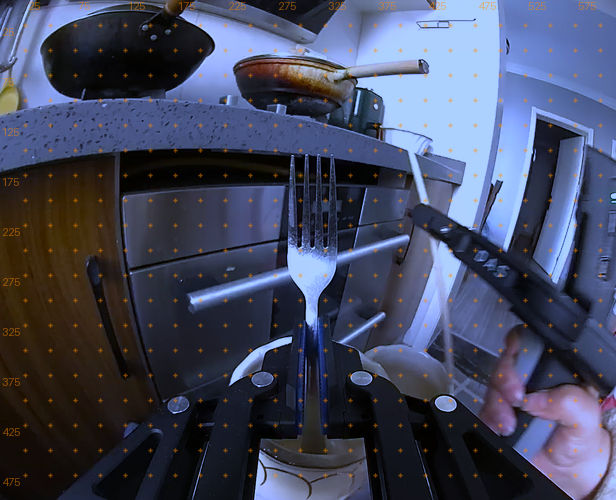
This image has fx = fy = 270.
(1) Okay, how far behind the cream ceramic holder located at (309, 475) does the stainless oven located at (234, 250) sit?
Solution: roughly 8.9 inches
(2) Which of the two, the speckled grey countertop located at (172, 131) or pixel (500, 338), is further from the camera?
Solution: pixel (500, 338)
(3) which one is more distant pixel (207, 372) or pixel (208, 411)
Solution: pixel (207, 372)
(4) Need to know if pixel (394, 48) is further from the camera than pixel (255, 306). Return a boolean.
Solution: true
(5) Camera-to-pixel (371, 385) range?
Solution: roughly 2.9 inches
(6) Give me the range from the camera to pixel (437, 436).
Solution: roughly 2.1 inches
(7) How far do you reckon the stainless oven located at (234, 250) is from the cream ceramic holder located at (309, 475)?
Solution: roughly 10.3 inches
